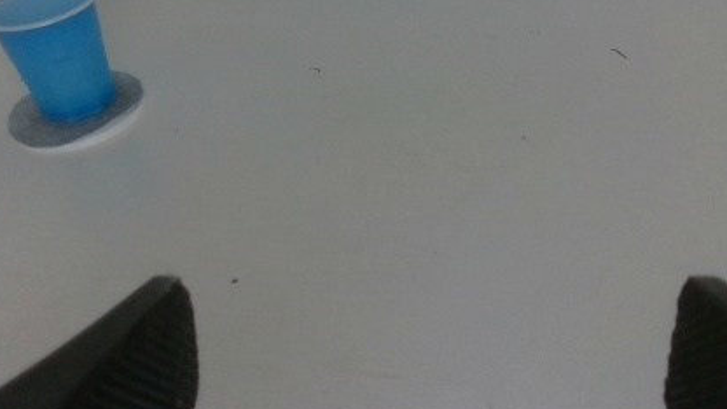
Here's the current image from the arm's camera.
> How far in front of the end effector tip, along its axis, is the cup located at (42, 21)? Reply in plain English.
To be level with the cup located at (42, 21), the gripper must still advance 351 mm.
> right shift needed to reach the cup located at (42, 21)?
no
